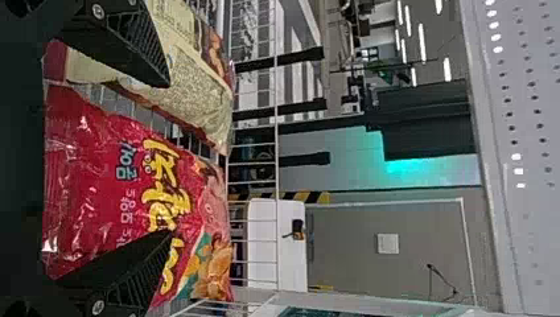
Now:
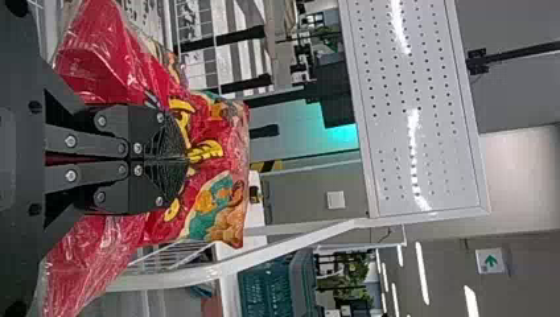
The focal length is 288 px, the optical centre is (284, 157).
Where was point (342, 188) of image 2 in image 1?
[397, 231]
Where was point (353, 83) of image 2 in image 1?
[477, 97]
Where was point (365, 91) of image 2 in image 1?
[497, 107]
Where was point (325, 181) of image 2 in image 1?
[377, 221]
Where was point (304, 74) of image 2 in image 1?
[355, 105]
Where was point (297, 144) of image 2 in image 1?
[348, 176]
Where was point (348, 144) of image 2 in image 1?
[410, 181]
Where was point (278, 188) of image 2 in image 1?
[322, 223]
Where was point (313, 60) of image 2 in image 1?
[365, 92]
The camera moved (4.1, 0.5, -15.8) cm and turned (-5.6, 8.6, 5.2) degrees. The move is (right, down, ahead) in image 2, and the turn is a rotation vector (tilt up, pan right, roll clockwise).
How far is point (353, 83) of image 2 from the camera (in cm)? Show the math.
Same point in image 1: (477, 97)
Lens distortion: small
Without the rotation = (477, 97) rotated by (5.6, -8.6, -5.2) degrees = (417, 59)
Parallax in x = 417 - 353 = 64 px
Pixels from centre = 417 - 284 = 133 px
Depth = (focal length × move right - pixels from centre × move ahead) / parallax = (288 × 4.1 - 133 × (-15.8)) / 64 = (1180.8 - (-2101.4)) / 64 = 3282.2 / 64 = 51.3 cm
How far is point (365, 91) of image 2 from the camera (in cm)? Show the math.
Same point in image 1: (497, 107)
Lens distortion: small
Without the rotation = (497, 107) rotated by (5.6, -8.6, -5.2) degrees = (434, 67)
Parallax in x = 434 - 365 = 69 px
Pixels from centre = 434 - 284 = 150 px
Depth = (focal length × move right - pixels from centre × move ahead) / parallax = (288 × 4.1 - 150 × (-15.8)) / 69 = (1180.8 - (-2370)) / 69 = 3550.8 / 69 = 51.5 cm
